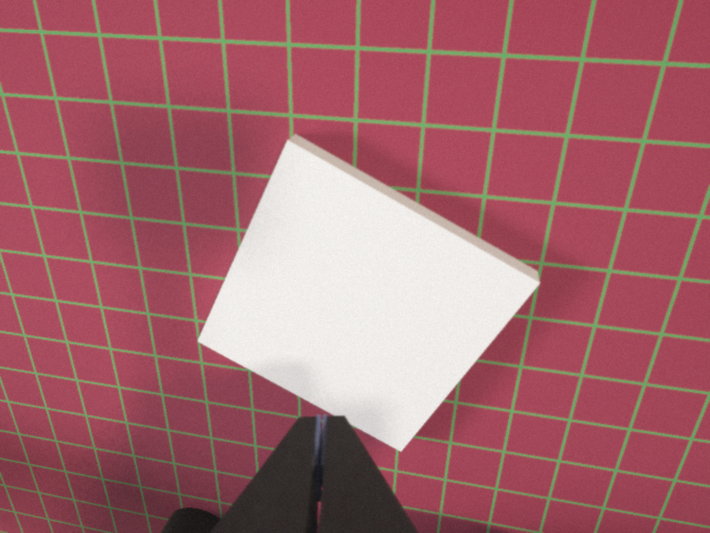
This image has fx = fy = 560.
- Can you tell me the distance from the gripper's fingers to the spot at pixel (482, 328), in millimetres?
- Roughly 63 millimetres
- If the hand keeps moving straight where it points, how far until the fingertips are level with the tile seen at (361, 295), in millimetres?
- Roughly 47 millimetres
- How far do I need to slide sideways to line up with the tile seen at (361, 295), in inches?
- Right: 0.4 inches
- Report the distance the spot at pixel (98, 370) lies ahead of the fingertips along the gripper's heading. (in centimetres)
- Roughly 7.9 centimetres
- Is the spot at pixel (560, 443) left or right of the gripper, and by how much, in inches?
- Right: 3.3 inches
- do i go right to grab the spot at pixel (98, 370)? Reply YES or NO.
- NO
